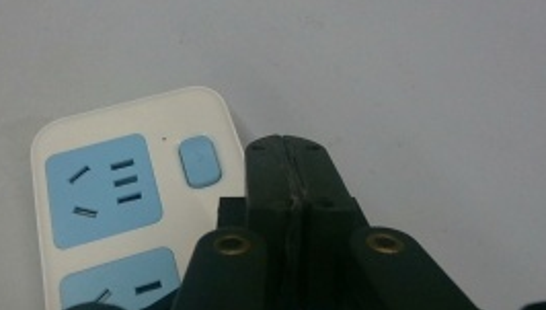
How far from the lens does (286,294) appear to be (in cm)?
8.0

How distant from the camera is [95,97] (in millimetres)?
189

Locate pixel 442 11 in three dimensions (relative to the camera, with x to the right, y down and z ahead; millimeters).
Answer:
(83, -71, 225)

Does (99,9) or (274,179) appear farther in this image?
(99,9)

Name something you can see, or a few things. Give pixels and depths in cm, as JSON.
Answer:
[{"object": "small blue switch", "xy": [200, 157], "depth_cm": 14.6}, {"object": "power strip", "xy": [105, 200], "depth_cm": 13.8}]

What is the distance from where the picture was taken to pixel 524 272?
16.8 centimetres

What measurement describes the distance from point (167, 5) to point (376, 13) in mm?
103

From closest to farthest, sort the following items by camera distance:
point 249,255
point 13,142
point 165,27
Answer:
point 249,255 < point 13,142 < point 165,27

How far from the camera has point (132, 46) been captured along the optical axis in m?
0.204

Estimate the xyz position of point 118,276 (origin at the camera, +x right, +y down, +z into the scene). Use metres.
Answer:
(-0.045, 0.035, 0.128)

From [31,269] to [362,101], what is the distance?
147 millimetres

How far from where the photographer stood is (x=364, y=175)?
0.181 m

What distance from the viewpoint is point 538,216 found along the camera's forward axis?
178 mm

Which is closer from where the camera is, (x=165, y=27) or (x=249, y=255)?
(x=249, y=255)

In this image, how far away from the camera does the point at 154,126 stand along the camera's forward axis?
15.2 centimetres

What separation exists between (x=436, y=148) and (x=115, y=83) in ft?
0.460

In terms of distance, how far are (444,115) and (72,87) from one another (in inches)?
6.40

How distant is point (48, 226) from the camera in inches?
5.25
